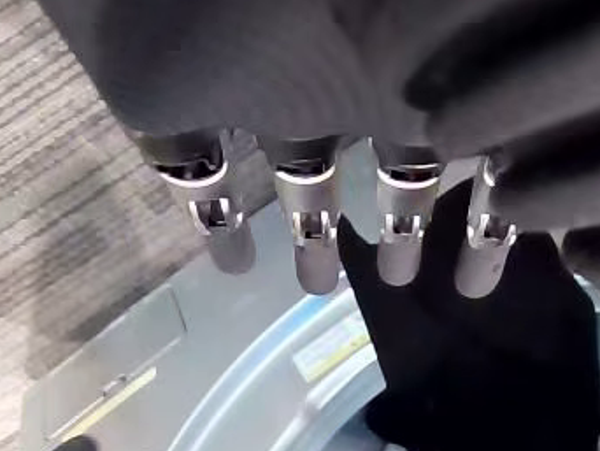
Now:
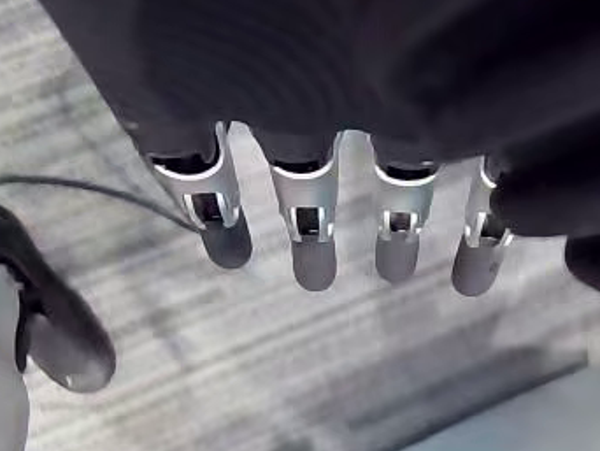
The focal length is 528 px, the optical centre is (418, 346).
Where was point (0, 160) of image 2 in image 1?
out of view
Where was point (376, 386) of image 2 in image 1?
hidden
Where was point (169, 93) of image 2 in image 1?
on the gripper
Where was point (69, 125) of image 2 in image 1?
out of view
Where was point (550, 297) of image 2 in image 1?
out of view
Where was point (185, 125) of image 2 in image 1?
on the gripper
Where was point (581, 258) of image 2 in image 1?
on the gripper
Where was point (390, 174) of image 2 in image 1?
on the gripper
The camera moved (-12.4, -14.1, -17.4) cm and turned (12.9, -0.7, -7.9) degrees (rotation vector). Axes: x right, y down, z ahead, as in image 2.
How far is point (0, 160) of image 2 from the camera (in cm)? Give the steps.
Match in image 1: out of view, so can't triangulate
Depth by eye ≈ 46.1 cm
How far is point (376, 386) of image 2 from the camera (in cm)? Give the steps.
Match in image 1: hidden, so can't triangulate
Depth by eye ≈ 69.3 cm
